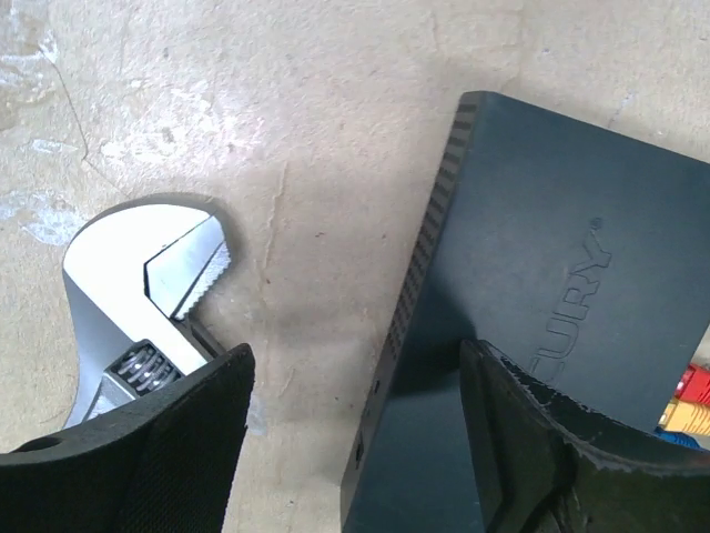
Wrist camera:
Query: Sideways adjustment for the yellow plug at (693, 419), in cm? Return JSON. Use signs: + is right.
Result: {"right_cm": 12.4}
